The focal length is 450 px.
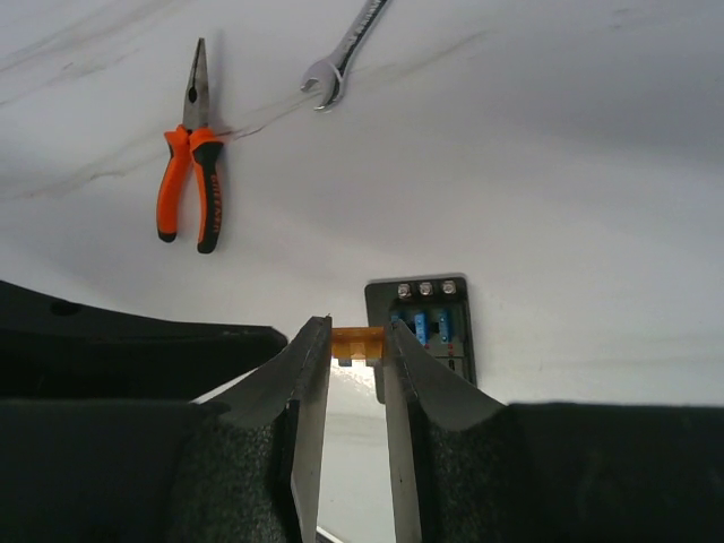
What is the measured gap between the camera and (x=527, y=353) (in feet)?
0.894

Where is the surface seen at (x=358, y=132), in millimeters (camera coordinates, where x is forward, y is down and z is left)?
(301, -96, 5)

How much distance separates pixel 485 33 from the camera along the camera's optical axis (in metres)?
0.258

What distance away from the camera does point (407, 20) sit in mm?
276

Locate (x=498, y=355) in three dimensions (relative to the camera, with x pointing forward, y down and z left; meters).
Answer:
(0.280, 0.051, -0.084)

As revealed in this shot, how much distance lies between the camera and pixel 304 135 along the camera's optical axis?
1.043 feet

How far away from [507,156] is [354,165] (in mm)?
101

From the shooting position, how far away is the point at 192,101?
338 millimetres

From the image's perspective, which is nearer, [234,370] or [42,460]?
[42,460]

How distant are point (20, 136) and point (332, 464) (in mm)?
467

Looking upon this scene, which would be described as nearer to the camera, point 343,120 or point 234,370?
point 234,370

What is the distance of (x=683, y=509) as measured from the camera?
0.029 m

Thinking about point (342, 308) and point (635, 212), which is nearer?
point (635, 212)

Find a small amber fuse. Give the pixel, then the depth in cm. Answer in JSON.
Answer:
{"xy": [360, 342], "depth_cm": 14.7}

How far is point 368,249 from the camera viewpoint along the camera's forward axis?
0.309 m

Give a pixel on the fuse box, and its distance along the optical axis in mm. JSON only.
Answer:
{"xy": [438, 326], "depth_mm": 273}

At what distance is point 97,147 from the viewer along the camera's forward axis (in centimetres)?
41.5

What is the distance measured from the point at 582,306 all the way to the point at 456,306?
0.235 ft

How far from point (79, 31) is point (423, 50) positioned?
342mm
